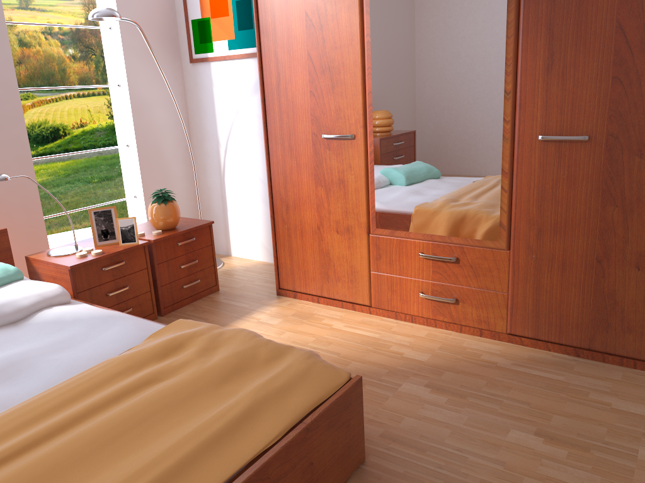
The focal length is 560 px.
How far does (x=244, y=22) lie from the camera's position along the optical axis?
3396 mm

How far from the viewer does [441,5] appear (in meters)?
2.26

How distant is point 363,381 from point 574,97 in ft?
4.44

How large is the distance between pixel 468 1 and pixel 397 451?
1.71 meters

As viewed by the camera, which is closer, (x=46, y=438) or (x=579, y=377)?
(x=46, y=438)

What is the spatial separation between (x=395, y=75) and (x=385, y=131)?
0.25m

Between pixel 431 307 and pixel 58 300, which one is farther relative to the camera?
pixel 431 307

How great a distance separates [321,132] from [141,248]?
3.54ft

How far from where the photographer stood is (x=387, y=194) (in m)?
2.62

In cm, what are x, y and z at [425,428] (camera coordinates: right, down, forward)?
(35, 64, 191)

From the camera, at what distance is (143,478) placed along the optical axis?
124 centimetres

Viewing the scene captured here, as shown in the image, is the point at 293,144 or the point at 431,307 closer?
the point at 431,307

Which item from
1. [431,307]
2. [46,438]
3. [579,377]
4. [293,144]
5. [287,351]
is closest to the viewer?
[46,438]

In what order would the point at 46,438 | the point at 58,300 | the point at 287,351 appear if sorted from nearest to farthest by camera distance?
the point at 46,438, the point at 287,351, the point at 58,300

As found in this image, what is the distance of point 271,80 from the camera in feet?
9.31

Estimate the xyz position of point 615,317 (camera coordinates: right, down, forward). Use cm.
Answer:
(115, 30, 220)

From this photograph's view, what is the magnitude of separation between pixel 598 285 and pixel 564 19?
40.1 inches

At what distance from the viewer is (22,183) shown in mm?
2986

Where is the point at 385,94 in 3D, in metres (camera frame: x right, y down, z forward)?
(0.28, -0.66, 2.50)

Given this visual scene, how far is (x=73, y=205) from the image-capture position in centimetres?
514

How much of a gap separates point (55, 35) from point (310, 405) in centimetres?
455

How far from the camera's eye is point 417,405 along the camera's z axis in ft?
6.70

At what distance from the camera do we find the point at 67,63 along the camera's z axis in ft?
16.1
